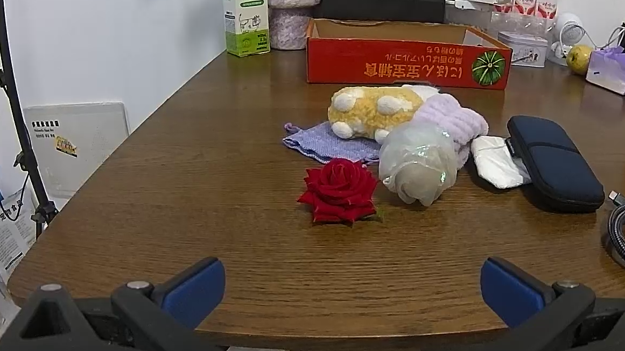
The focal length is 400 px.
1. Determine the physical width of the red rose. Give it in cm. A rough figure will do. Tell me briefly.
Around 5 cm across.
2. How far does the camera sit from the yellow plush toy? Give it in cm. A rough figure will do. Tell me briefly.
Its depth is about 40 cm.
3. which one is more distant the blue knit cloth or the red rose
Tell me briefly.
The blue knit cloth is further away.
